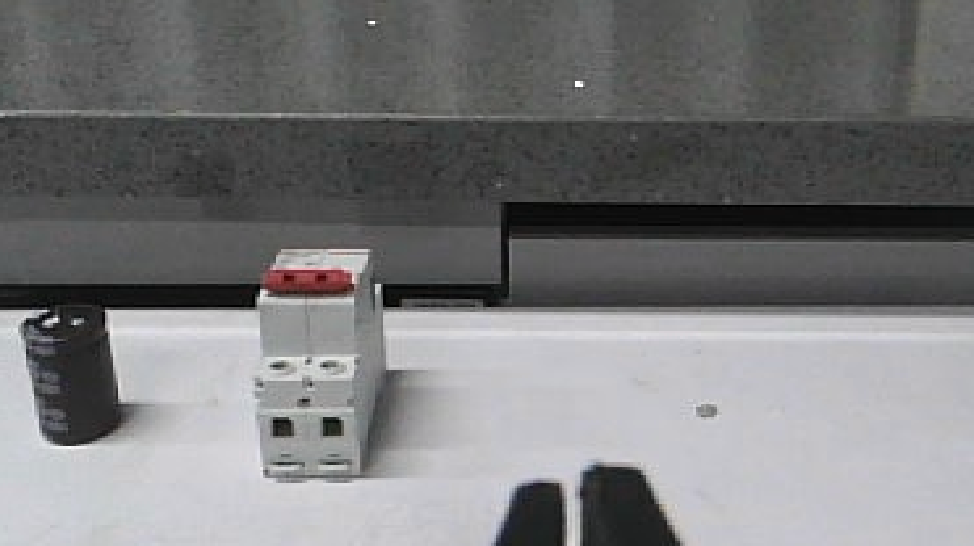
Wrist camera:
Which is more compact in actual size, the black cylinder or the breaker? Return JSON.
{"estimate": "black cylinder"}
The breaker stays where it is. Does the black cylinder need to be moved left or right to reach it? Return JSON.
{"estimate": "right"}
